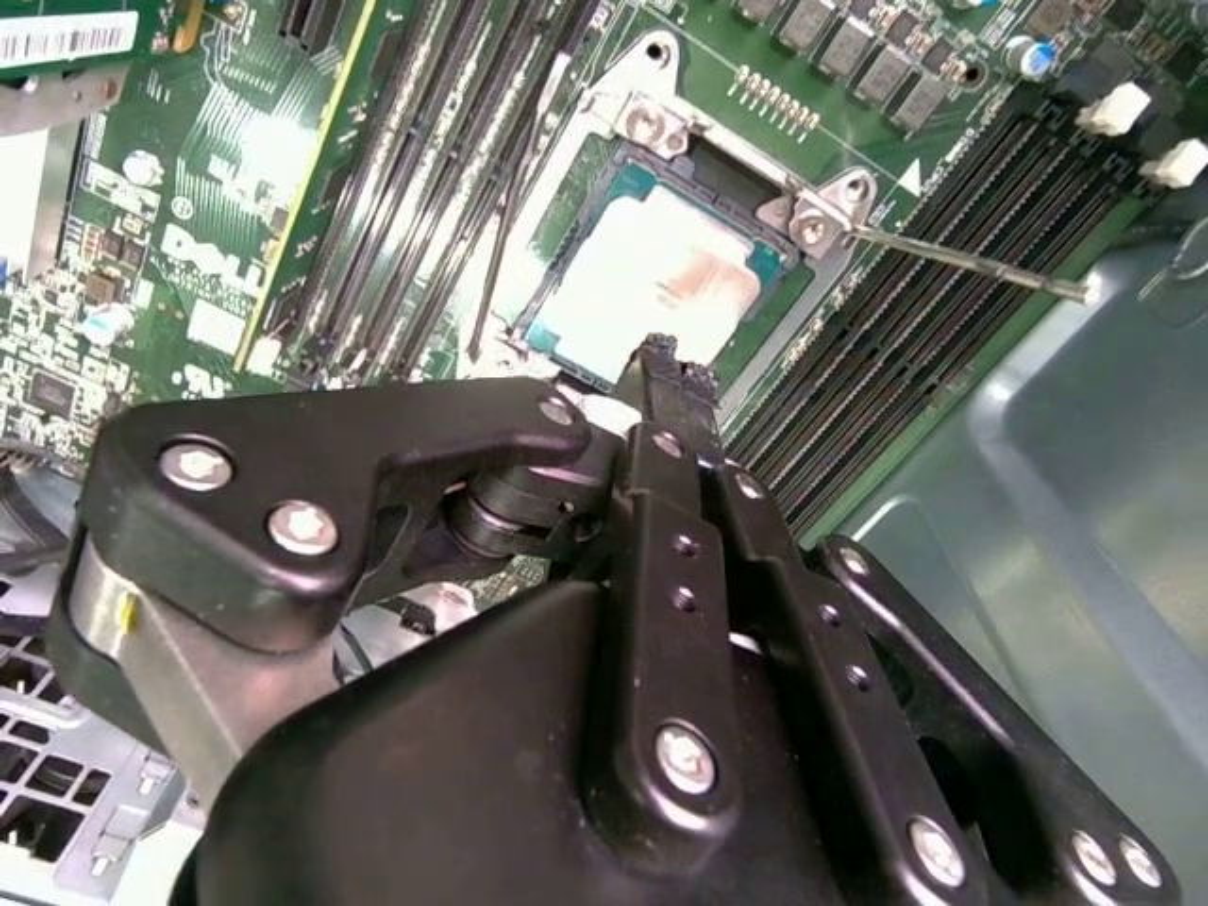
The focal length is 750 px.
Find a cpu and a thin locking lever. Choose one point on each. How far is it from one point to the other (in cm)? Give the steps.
Cpu: pixel (644, 274), depth ≈ 18.1 cm
Thin locking lever: pixel (963, 263), depth ≈ 13.9 cm
Gap in the image plane ≈ 5.8 cm
Depth gap = 18.1 - 13.9 = 4.2 cm
Straight-line distance = √(gap in the image plane² + depth gap²) = √(5.8² + 4.2²) = 7.2 cm
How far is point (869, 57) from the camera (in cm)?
15.8
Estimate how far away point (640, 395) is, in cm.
14.5
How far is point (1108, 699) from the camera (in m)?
0.137
